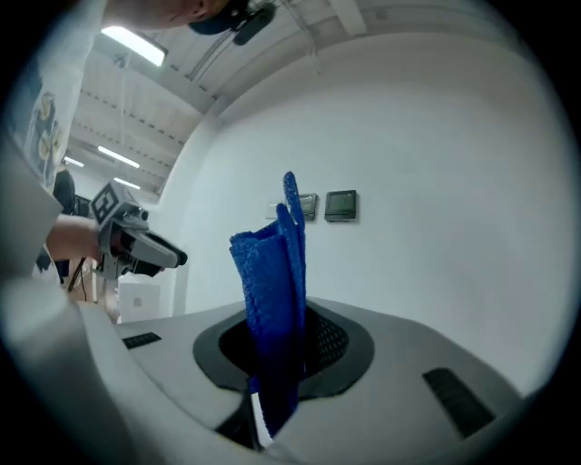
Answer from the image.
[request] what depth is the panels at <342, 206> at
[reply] 14.2 inches
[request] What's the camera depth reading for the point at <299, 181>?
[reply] 19.3 inches
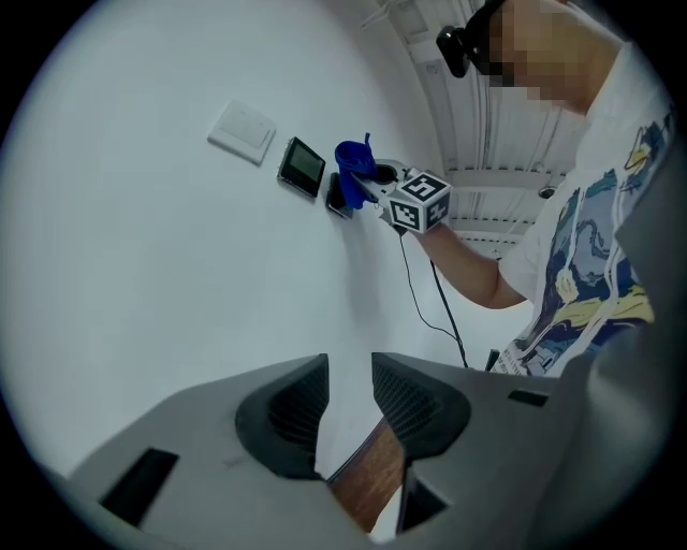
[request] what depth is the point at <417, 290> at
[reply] 37.1 inches
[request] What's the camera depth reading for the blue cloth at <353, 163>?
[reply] 10.2 inches
